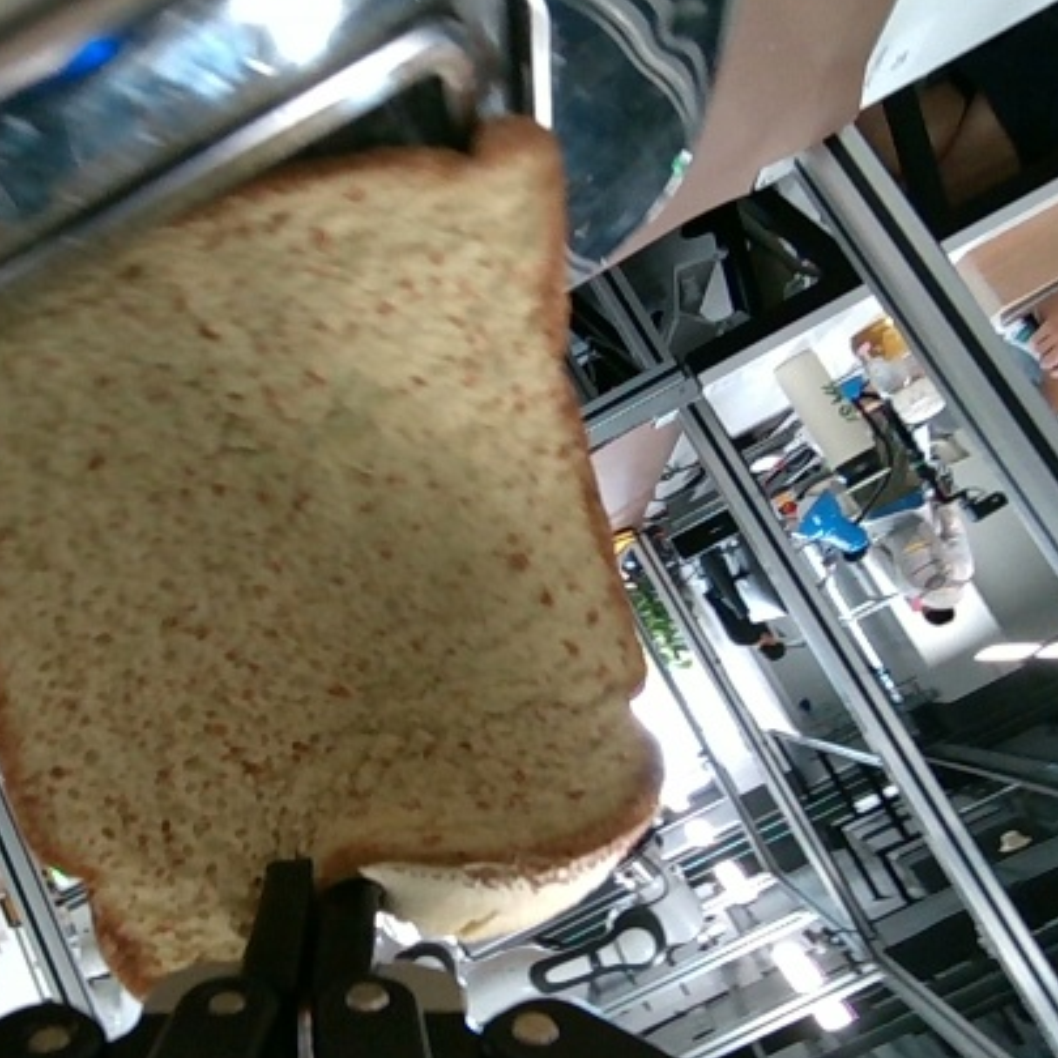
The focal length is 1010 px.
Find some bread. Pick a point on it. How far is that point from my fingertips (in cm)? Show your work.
Where the fingertips would meet: pixel (321, 915), depth: about 16.4 cm
Bread: pixel (257, 453), depth: about 15.3 cm
Forward = object depth - fingertip depth = 15.3 - 16.4 = -1.1 cm
Right of the fingertips: about -0.9 cm
Down from the fingertips: about -7.4 cm
Total distance = sqrt(forward^2 + right^2 + down^2) = sqrt((-1.1)^2 + (-0.9)^2 + (-7.4)^2) = 7.5 cm
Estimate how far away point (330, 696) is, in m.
0.150
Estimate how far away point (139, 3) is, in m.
0.113
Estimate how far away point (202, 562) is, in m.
0.154
